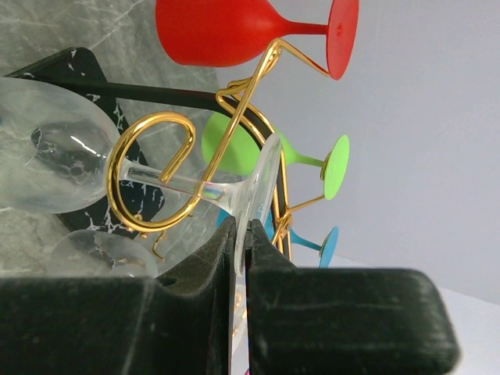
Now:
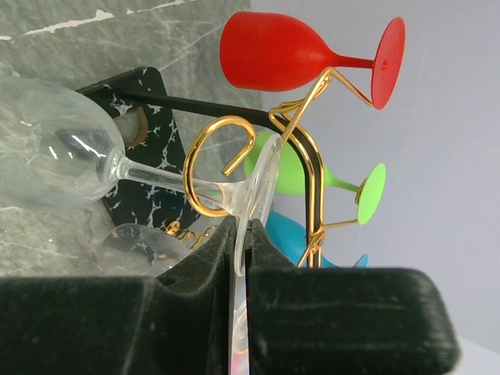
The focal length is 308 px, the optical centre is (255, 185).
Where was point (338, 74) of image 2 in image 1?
[288, 46]
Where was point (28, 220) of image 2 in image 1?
out of view
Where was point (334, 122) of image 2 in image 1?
[293, 88]
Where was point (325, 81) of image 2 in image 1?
[274, 55]
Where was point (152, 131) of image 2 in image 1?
hidden
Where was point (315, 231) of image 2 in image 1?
[281, 216]
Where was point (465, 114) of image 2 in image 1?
[423, 71]
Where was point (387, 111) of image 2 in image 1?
[346, 73]
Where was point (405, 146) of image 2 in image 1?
[366, 108]
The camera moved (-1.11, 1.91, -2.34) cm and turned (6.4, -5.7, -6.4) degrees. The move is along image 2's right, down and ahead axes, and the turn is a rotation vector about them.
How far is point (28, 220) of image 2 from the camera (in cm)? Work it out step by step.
Same point in image 1: out of view, so can't triangulate
Estimated depth ≈ 34.0 cm
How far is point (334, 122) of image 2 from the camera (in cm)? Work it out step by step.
Same point in image 1: (293, 88)
Lens distortion: small
With the camera's turn undone = (293, 88) rotated by (-6.4, 5.7, 6.4) degrees = (332, 130)
Parallax in y = 130 − 122 = 8 px, too small to triangulate
Estimated depth ≈ 57.4 cm
